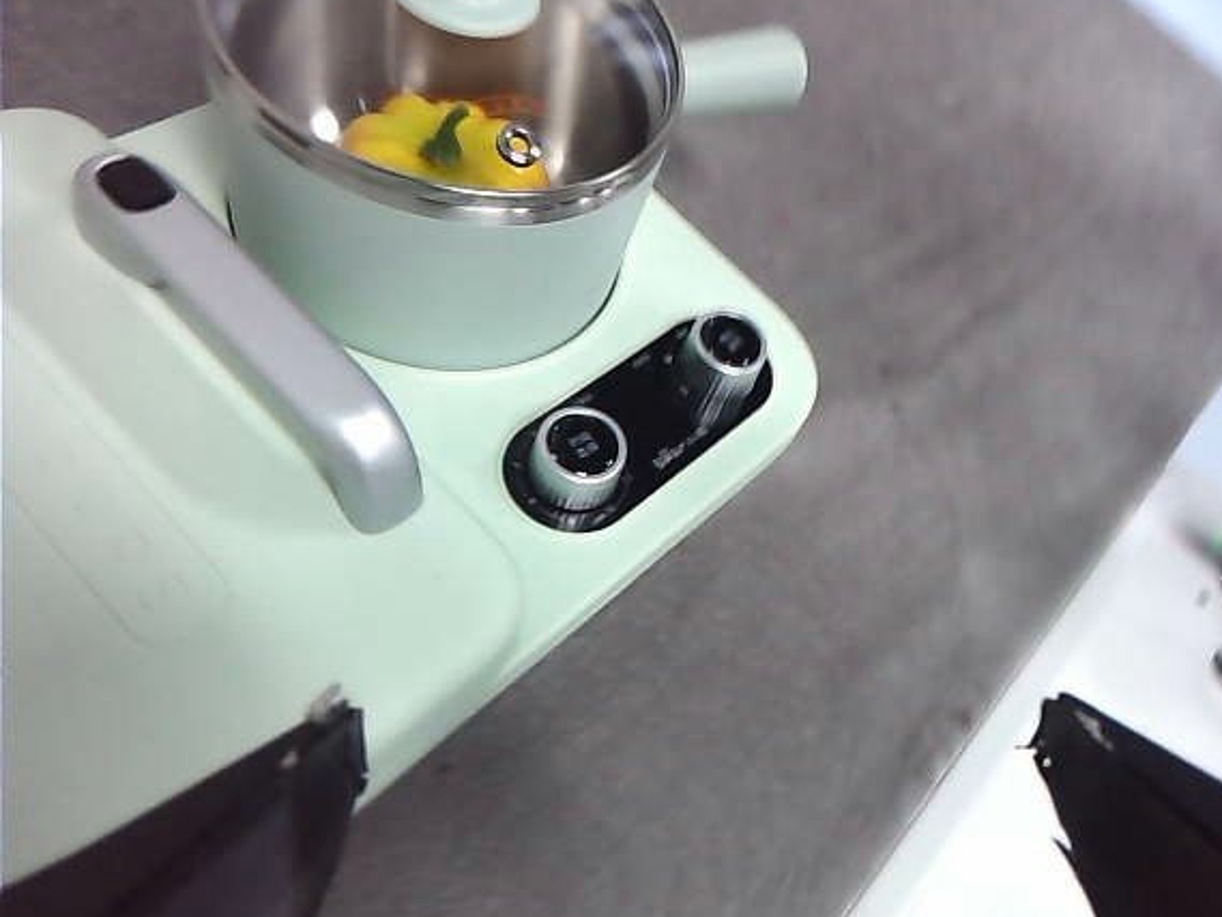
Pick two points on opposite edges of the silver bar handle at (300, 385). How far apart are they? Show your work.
Physical size: about 14.2 cm
Endpoints: (90, 161), (415, 507)
Size in the image = sqrt((415 - 90)^2 + (507 - 161)^2) = 475 px
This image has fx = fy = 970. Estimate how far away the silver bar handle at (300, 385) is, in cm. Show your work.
Distance = focal length * physical size / size in the image = 970 * 14.2 / 475 = 29.0 cm
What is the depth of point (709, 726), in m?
0.40
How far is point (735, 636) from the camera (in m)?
0.42
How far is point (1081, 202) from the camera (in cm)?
64.6
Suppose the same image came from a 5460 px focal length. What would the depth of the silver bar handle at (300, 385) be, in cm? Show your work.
Distance = focal length * physical size / size in the image = 5460 * 14.2 / 475 = 163.2 cm
